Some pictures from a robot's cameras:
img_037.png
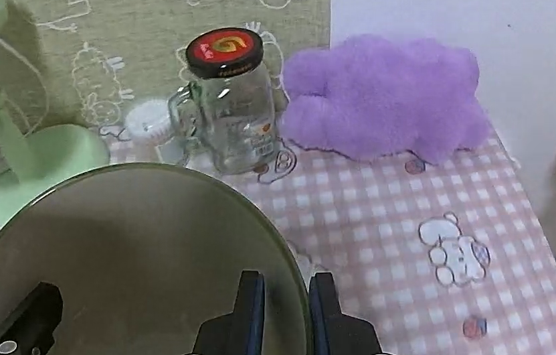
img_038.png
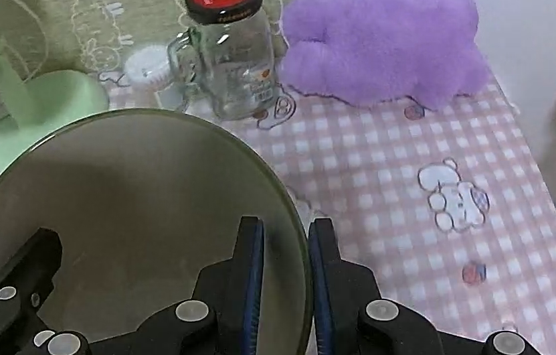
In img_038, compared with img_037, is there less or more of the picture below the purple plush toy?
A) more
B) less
A
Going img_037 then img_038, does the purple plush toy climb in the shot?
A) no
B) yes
B
